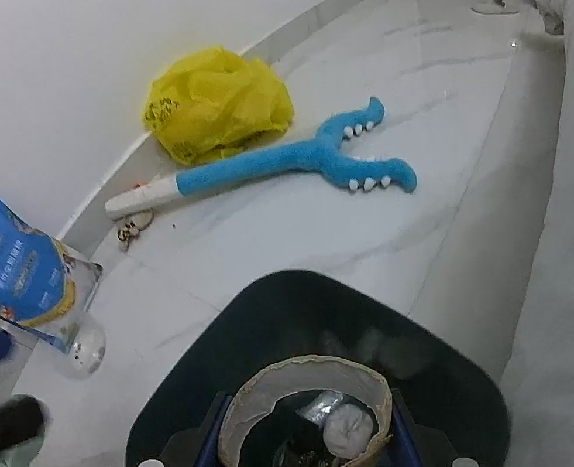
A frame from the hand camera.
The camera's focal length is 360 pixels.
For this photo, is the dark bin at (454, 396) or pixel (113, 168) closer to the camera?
The dark bin at (454, 396).
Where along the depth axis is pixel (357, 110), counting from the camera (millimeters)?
About 778 mm.
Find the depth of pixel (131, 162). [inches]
About 31.7 in.
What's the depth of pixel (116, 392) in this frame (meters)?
About 0.557 m.
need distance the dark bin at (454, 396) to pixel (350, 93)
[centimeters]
About 81.5 cm.
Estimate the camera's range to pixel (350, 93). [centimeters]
About 87.5 cm.
